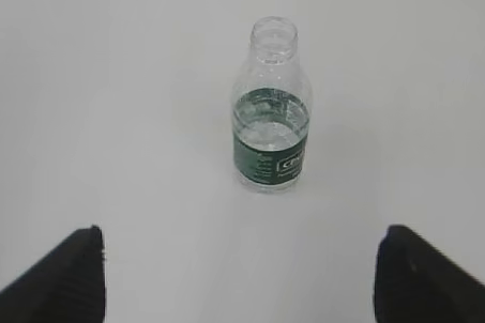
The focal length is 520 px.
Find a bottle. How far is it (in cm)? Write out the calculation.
Position in the image: (271, 110)
Edges: (232, 102), (311, 102)
Apparent span = 311 − 232 = 79 px
Physical span ≈ 5.6 cm
Distance from the camera = focal length × physical span / apparent span = 520 × 5.6 / 79 = 36.9 cm
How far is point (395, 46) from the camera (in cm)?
54.7
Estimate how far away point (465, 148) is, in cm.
47.9
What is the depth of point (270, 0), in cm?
58.7
